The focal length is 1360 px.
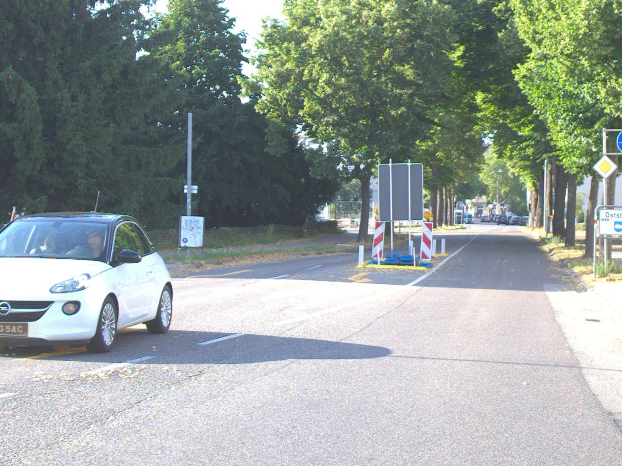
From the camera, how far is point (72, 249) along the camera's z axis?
52.2 feet

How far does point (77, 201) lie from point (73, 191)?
1.40ft

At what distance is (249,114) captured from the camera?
65.8 metres

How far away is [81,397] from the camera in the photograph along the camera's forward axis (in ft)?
36.2

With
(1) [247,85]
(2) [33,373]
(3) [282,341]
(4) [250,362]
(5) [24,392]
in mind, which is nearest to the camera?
(5) [24,392]

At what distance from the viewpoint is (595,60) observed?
3189 cm

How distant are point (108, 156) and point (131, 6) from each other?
19.0 feet

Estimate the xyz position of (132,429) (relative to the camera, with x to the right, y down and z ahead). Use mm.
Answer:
(-1241, 1360, 9487)

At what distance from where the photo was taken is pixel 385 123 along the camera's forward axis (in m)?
55.0

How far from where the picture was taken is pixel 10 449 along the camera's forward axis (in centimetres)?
864

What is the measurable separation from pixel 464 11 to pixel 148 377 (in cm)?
4409

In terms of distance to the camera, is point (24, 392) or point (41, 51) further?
point (41, 51)

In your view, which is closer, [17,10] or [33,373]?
[33,373]

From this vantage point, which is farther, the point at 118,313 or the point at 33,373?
the point at 118,313

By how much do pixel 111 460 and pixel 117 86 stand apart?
1461 inches

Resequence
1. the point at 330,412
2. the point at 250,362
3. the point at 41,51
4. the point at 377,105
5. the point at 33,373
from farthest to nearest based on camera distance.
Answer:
the point at 377,105
the point at 41,51
the point at 250,362
the point at 33,373
the point at 330,412

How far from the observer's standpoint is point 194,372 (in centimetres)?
1280

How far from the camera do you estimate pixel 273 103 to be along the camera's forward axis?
57.8 meters

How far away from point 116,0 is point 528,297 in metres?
26.3

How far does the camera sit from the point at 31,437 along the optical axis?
9.04m

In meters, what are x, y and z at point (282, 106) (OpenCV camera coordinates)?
(-1.21, -5.28, 57.33)

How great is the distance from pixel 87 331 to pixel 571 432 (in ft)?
18.5

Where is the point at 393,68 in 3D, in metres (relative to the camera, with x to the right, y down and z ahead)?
(3.44, -6.79, 56.42)
